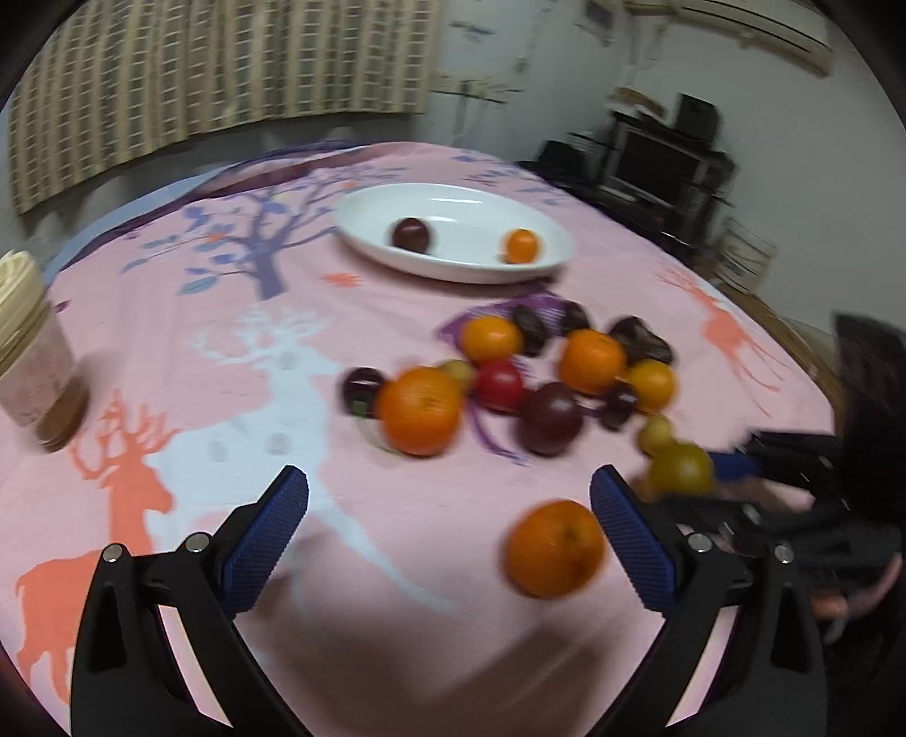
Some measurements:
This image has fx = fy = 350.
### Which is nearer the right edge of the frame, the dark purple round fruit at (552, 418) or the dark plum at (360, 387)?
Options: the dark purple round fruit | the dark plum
the dark purple round fruit

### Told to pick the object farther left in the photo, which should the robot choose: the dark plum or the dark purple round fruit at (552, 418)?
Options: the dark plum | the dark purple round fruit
the dark plum

